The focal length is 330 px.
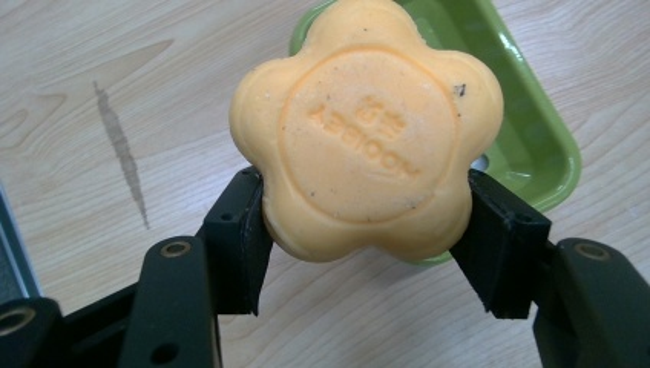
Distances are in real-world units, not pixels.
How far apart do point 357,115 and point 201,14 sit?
17.4 cm

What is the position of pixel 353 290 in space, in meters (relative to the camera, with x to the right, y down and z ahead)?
(0.015, 0.056, 0.175)

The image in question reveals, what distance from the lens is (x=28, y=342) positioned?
5.1cm

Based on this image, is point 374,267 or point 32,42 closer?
point 374,267

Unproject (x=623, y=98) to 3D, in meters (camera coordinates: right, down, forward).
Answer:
(0.157, -0.045, 0.174)

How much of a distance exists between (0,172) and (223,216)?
0.21 metres

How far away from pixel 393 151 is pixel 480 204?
2.9cm

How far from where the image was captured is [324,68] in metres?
0.07

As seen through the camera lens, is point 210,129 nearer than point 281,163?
No

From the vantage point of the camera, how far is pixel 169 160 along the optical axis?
18.9 centimetres

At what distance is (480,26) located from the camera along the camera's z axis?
151 mm

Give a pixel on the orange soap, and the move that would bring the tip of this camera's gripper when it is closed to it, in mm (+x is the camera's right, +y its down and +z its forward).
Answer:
[367, 131], offset (-1, -13, -43)

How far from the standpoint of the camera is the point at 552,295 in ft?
0.22

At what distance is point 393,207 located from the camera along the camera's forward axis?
7.0cm

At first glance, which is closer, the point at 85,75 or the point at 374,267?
the point at 374,267

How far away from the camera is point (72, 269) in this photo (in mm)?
188

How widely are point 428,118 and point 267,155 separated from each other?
0.113 ft

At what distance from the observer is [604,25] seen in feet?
0.58
